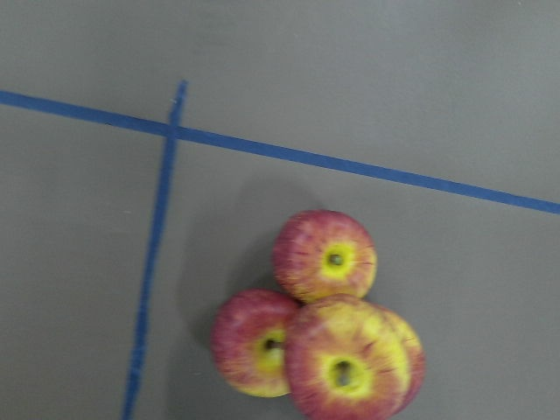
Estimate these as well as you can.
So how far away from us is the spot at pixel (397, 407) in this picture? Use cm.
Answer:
Close to 22.3 cm.
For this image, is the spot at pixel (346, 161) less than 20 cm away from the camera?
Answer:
no
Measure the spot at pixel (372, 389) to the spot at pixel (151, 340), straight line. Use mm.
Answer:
I'd say 164 mm.
